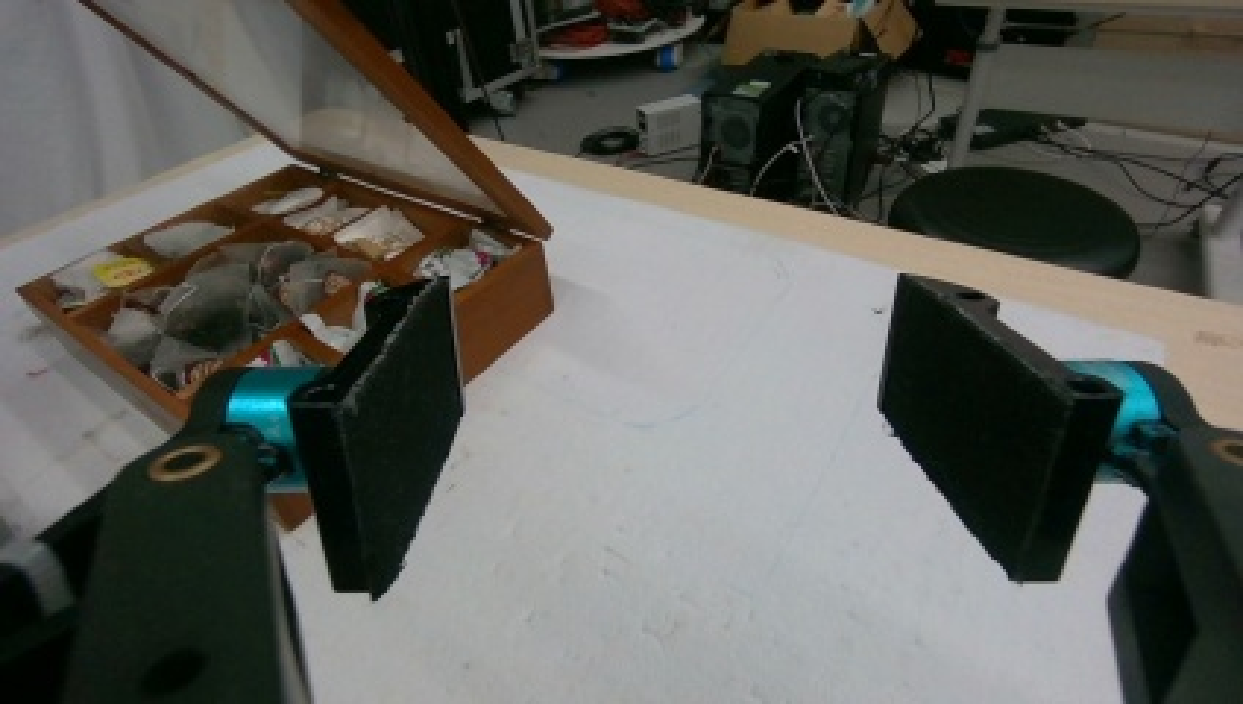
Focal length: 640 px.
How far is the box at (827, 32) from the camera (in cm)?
238.0
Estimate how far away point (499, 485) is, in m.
0.305
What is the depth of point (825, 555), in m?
0.262
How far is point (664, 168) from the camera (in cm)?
209.8
